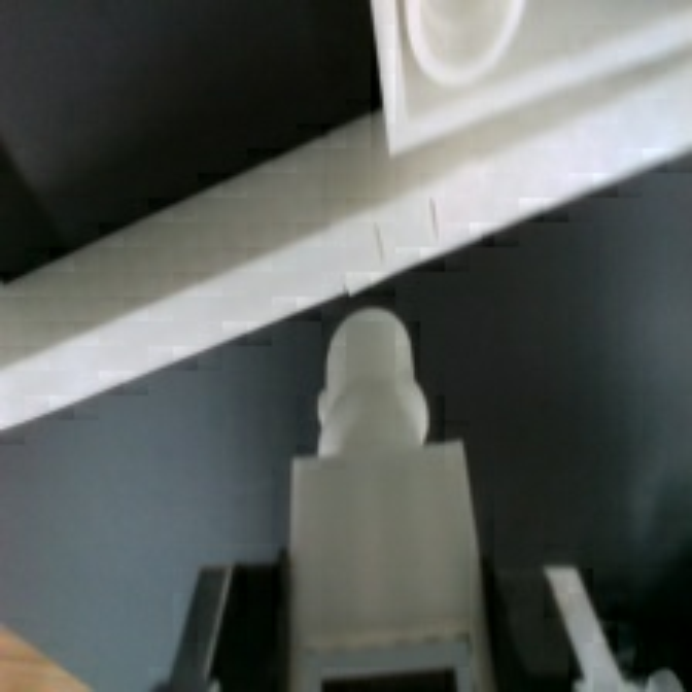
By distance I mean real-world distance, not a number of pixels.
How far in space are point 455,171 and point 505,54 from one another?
0.082 feet

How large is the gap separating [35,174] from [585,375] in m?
0.269

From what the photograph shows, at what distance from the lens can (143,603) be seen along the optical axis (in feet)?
1.235

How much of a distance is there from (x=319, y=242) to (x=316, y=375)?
9.0cm

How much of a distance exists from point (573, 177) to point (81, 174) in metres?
0.182

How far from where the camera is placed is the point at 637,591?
422 millimetres

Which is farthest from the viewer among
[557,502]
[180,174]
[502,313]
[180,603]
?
[180,603]

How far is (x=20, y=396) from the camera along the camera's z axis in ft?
0.661

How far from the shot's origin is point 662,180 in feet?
0.687

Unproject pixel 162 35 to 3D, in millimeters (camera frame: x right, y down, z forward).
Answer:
(-65, -59, 168)

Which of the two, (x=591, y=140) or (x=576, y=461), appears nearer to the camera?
(x=591, y=140)

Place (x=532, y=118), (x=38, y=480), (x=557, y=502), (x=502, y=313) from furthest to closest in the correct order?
(x=557, y=502), (x=38, y=480), (x=502, y=313), (x=532, y=118)

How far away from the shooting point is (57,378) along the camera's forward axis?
0.650ft

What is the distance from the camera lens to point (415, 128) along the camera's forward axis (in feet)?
0.495

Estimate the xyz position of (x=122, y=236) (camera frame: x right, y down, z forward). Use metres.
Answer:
(-0.095, -0.024, 0.203)

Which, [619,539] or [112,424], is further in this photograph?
[619,539]

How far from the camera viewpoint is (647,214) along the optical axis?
21.8 cm

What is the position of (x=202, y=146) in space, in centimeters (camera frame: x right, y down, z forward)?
(-5.7, -4.2, 18.9)

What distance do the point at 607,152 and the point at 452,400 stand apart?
0.128 metres

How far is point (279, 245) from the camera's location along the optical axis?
0.573 ft

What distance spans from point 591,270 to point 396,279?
0.305 feet

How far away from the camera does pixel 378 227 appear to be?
0.171m
